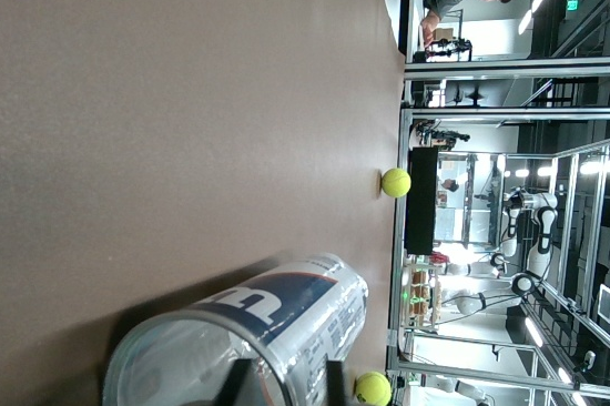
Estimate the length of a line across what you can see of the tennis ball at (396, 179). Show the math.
True size ≈ 6.2 cm
Opposite edges: (396, 169), (396, 196)
Apparent size = 196 − 169 = 27 px
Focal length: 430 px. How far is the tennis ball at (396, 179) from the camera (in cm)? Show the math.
Depth = focal length × true size ÷ apparent size = 430 × 6.2 ÷ 27 = 98.7 cm
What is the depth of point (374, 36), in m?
0.76
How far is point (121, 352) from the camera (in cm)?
16.1
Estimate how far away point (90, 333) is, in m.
0.15
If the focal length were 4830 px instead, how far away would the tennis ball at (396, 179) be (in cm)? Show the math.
Depth = focal length × true size ÷ apparent size = 4830 × 6.2 ÷ 27 = 1109.1 cm
